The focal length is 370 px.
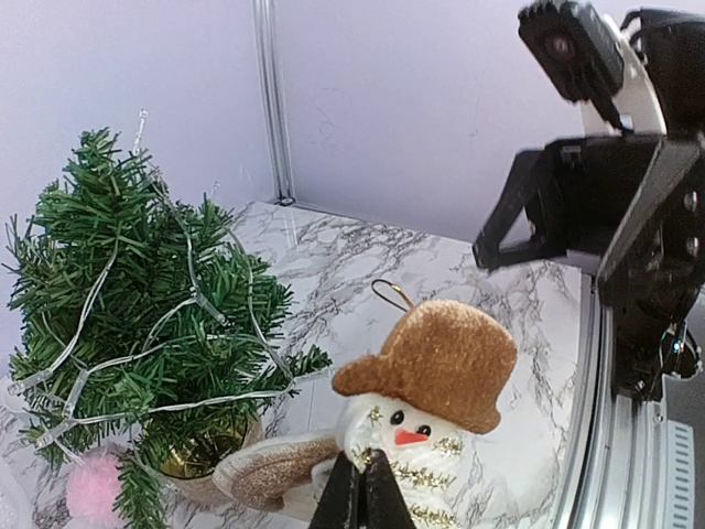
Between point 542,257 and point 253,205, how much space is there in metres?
0.721

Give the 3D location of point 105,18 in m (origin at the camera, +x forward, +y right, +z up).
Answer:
(0.403, -0.408, 0.407)

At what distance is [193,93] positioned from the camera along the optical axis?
604 mm

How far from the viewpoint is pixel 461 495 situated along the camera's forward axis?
27.5 cm

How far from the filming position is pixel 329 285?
1.784 feet

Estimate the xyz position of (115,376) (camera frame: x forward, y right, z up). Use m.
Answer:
(0.141, -0.112, -0.048)

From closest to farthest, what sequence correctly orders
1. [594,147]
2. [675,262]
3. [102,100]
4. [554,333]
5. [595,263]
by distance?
[675,262]
[594,147]
[554,333]
[102,100]
[595,263]

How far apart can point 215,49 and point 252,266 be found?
61.4 centimetres

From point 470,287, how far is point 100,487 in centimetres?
49.3

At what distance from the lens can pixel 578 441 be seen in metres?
0.301

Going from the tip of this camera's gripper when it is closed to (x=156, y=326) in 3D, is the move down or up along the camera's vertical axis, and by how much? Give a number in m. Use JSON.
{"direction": "up", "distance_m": 0.026}

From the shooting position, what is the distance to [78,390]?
0.125 metres

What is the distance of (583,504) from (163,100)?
2.688 ft

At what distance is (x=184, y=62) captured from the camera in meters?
0.563

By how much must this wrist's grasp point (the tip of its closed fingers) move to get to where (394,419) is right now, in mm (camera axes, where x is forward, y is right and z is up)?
(3, 9, 13)

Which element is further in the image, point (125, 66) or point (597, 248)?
point (125, 66)

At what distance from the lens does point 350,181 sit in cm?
79.3

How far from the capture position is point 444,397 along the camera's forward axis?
0.320 feet

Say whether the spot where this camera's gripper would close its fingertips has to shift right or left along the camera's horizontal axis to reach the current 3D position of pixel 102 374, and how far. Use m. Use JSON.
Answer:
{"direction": "left", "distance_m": 0.121}

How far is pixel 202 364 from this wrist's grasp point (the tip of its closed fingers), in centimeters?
9.9

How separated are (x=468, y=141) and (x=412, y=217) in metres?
0.206

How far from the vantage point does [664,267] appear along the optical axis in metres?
0.124

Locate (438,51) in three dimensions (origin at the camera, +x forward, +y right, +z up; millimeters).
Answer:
(548, 135, 376)

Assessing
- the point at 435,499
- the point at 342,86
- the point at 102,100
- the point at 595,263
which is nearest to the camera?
the point at 435,499

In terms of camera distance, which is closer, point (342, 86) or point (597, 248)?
point (597, 248)

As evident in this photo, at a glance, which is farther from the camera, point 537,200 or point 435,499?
point 537,200

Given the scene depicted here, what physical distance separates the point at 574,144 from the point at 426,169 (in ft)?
1.738
